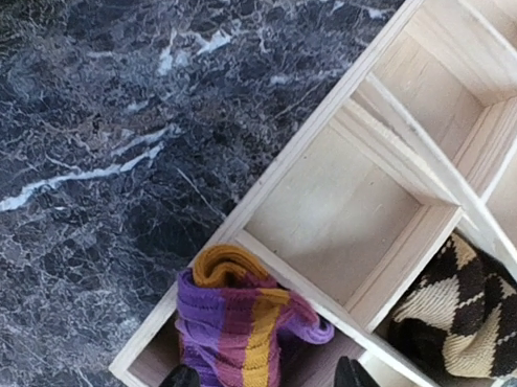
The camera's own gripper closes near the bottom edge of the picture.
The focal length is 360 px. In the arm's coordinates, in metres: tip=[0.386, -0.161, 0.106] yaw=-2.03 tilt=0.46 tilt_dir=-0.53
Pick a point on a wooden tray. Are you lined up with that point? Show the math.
Wooden tray: at (462, 124)
Going straight down, the gripper lands at: (262, 335)
Gap right in the image ≈ 0.119 m
Gap up in the image ≈ 0.090 m
Image right, in the arm's axes = (cos(yaw), sin(yaw)) = (cos(-2.03), sin(-2.03)) = (-0.443, -0.896)
Image up, in the arm's axes = (-sin(yaw), cos(yaw)) = (0.896, -0.443)
Move = gap right × image right + gap up × image up = 0.119 × (-0.443, -0.896) + 0.090 × (0.896, -0.443) = (0.028, -0.146) m
Goal = tip + move = (0.386, -0.161) + (0.028, -0.146) = (0.414, -0.307) m
Distance to move = √(0.028² + (-0.146)²) = 0.149 m
Lined up (within 0.02 m)? 0.149 ≥ 0.02, so no
